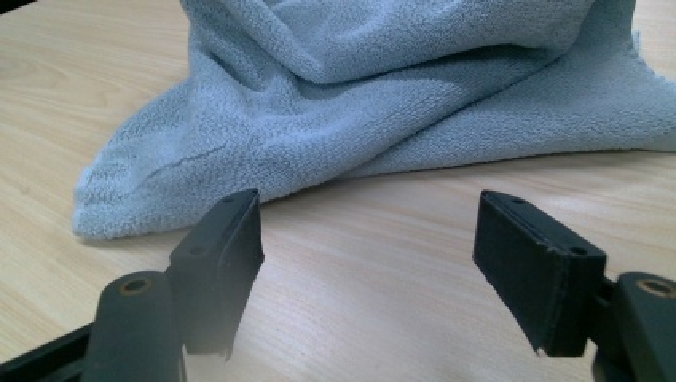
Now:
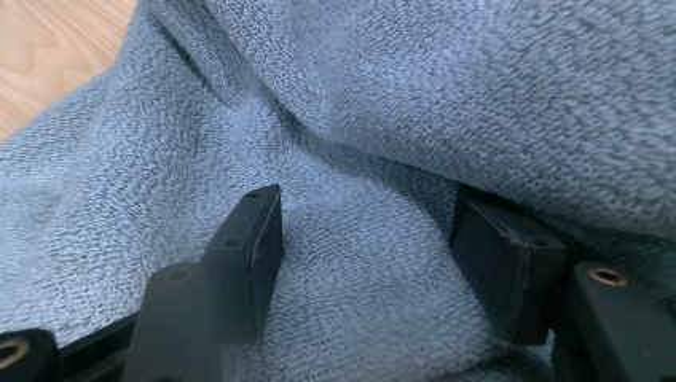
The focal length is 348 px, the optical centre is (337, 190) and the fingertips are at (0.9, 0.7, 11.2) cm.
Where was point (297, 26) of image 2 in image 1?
[297, 29]
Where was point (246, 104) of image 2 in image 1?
[270, 88]
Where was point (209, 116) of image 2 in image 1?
[250, 102]
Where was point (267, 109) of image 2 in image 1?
[284, 80]
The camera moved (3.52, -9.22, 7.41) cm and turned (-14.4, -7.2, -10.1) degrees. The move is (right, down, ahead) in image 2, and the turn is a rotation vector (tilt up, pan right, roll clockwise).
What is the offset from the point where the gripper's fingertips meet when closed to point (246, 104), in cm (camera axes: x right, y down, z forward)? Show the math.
Match in image 1: (270, 88)
Lens distortion: small
Corrected for the turn = (270, 88) rotated by (14.4, 7.2, 10.1) degrees = (338, -22)
Parallax in y = -22 - 104 = -126 px
Pixels from centre = -22 - 190 = -212 px
Depth = (focal length * move down - pixels from centre * move ahead) / parallax = (348 * (-9.22) - (-212) * 7.41) / (-126) = (-3208.56 - (-1570.92)) / (-126) = -1637.64 / (-126) = 13.0 cm
Right of the camera = (x - centre x) * depth / focal length = (246 - 337) * 13.0 / 348 = -3.4 cm
Down from the camera = (y - centre y) * depth / focal length = (104 - 190) * 13.0 / 348 = -3.2 cm
From the fingertips = (right, down, depth) - fingertips = (-3.4, -3.2, 13.0) - (0.9, 0.7, 11.2) = (-4.3, -3.9, 1.8) cm
Is that point where the fingertips would close? no
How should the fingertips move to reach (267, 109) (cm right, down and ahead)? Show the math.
Match in image 1: (284, 80)
Lens distortion: small
Corrected for the turn = (284, 80) rotated by (14.4, 7.2, 10.1) degrees = (355, -30)
Parallax in y = -30 - 109 = -139 px
Pixels from centre = -30 - 190 = -220 px
Depth = (focal length * move down - pixels from centre * move ahead) / parallax = (348 * (-9.22) - (-220) * 7.41) / (-139) = (-3208.56 - (-1630.2)) / (-139) = -1578.36 / (-139) = 11.4 cm
Right of the camera = (x - centre x) * depth / focal length = (267 - 337) * 11.4 / 348 = -2.3 cm
Down from the camera = (y - centre y) * depth / focal length = (109 - 190) * 11.4 / 348 = -2.7 cm
From the fingertips = (right, down, depth) - fingertips = (-2.3, -2.7, 11.4) - (0.9, 0.7, 11.2) = (-3.2, -3.4, 0.2) cm
Is that point where the fingertips would close? no
